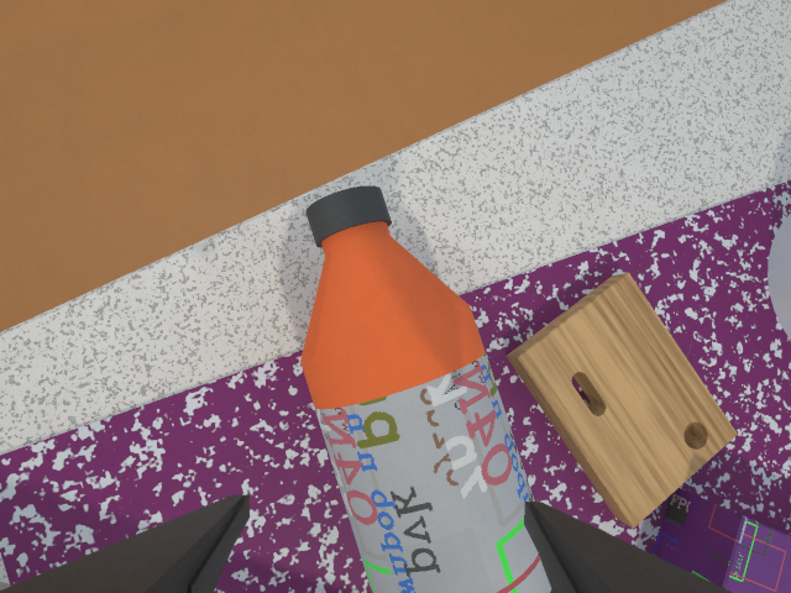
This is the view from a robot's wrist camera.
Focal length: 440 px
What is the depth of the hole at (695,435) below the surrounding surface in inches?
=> 0.3
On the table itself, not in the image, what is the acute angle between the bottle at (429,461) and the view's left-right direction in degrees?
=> 72
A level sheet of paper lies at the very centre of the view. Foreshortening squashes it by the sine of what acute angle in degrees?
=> 80
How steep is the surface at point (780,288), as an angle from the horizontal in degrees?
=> 90
